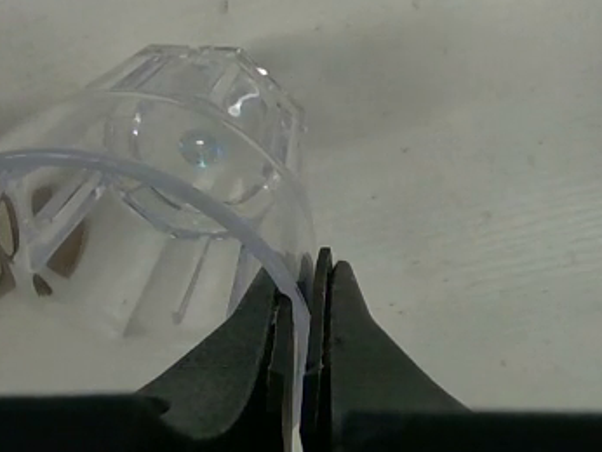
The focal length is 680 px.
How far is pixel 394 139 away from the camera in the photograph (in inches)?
9.57

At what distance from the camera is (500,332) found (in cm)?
25.6

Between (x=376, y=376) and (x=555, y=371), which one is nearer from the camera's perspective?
(x=376, y=376)

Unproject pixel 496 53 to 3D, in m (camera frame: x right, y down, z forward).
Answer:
(0.068, -0.060, 0.228)

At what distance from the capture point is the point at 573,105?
0.23 meters

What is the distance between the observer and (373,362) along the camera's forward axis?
9.5 centimetres

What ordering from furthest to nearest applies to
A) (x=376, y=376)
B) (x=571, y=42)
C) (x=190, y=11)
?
(x=190, y=11) → (x=571, y=42) → (x=376, y=376)

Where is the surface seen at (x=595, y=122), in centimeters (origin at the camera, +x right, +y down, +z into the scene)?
(10.3, -3.6, 22.8)

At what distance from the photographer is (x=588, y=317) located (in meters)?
0.25

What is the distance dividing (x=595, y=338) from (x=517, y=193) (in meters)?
0.06

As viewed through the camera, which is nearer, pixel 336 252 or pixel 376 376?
pixel 376 376

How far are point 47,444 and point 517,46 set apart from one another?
0.716ft

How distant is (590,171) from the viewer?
233mm

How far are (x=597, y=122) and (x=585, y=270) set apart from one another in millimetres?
54

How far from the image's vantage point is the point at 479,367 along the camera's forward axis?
262mm

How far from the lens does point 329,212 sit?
0.838ft

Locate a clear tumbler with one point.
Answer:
[167, 207]

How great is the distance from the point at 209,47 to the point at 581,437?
0.23 m
